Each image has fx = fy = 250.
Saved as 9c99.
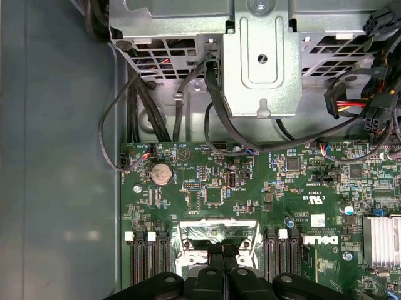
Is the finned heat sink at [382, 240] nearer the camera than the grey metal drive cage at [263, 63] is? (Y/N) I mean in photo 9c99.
N.
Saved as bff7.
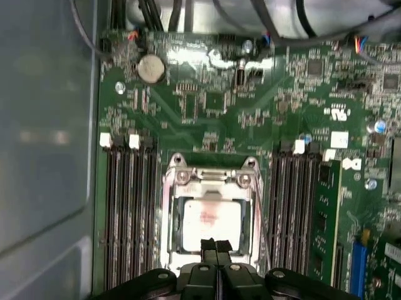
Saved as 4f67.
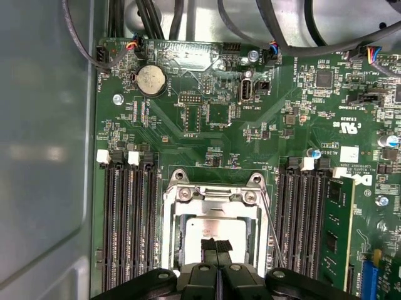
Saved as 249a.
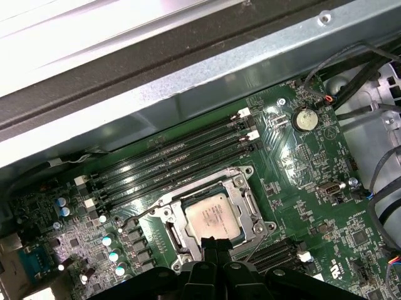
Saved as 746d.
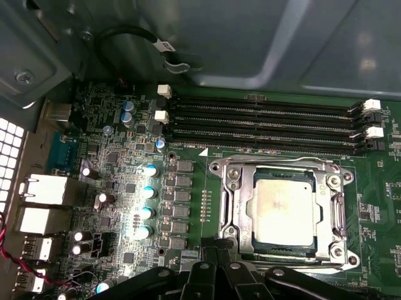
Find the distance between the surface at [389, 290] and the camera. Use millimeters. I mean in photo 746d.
158 mm.
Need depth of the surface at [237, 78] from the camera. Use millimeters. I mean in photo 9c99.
153 mm.
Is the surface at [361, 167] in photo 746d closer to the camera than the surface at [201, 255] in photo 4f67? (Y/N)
N.
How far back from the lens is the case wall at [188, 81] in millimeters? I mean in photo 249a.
75 mm.
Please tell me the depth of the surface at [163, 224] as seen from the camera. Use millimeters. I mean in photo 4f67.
179 mm.
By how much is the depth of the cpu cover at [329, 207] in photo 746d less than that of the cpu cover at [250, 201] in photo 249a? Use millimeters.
55 mm.
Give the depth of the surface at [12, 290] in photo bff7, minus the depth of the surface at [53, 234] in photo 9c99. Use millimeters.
-24 mm.
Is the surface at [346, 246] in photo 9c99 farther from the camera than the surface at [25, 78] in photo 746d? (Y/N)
Y.
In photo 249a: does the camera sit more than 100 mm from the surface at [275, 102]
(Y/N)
Y.
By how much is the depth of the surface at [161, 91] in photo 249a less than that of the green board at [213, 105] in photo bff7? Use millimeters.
114 mm.
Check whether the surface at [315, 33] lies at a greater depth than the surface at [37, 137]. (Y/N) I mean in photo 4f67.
Y.
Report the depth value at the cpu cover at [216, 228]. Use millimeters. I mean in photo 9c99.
230 mm.
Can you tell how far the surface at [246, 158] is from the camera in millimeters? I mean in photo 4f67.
179 mm.
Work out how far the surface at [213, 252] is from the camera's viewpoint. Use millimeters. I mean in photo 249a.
134 mm.
